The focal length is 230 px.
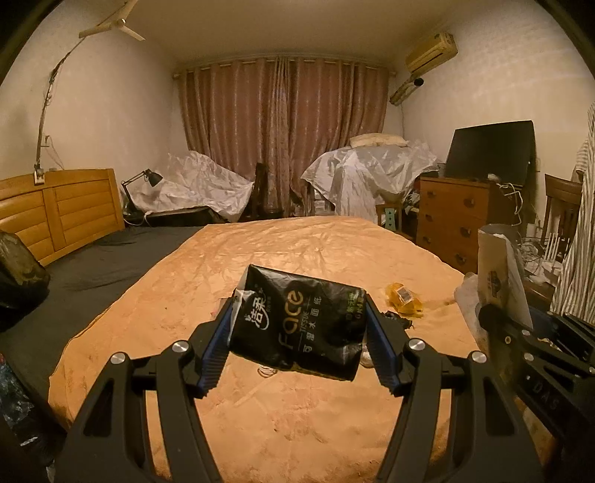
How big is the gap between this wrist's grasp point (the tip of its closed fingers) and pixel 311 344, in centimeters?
4.0

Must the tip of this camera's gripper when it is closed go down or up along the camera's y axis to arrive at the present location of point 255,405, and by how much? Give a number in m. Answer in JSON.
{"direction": "down", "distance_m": 0.196}

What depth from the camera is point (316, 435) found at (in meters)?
0.215

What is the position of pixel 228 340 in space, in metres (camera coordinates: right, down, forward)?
(-0.032, 0.042, 0.091)

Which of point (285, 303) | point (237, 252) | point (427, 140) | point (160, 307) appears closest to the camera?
point (285, 303)

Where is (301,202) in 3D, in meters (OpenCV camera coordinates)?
(0.008, -0.487, 2.611)

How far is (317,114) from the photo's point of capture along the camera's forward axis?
7.943ft

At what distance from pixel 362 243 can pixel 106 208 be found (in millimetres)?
1789

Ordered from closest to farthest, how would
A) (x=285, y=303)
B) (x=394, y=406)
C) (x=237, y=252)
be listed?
(x=285, y=303)
(x=394, y=406)
(x=237, y=252)

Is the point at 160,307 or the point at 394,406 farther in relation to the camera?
the point at 160,307

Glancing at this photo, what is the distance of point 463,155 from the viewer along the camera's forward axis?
139.5 centimetres

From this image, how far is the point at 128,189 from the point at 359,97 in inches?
109.59

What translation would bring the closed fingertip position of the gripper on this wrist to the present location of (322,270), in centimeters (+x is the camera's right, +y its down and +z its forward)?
(6.9, 4.8, 59.6)

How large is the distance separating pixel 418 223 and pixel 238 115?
2.307 m

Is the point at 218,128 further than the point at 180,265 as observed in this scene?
Yes

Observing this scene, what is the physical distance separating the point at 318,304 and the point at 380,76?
3.426 meters

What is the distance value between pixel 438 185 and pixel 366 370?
1.606 metres

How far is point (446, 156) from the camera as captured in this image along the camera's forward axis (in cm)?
175.5

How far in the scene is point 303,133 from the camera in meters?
2.472

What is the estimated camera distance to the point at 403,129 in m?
2.502

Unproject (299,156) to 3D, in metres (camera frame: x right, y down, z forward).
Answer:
(-0.009, -1.032, 2.544)

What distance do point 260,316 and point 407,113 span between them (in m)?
3.134

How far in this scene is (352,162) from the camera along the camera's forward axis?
205.5cm

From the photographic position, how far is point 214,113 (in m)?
2.298

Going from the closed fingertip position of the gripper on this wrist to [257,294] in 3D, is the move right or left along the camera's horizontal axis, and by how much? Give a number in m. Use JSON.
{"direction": "left", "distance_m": 0.020}

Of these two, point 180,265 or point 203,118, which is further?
point 203,118

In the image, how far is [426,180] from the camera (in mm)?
1621
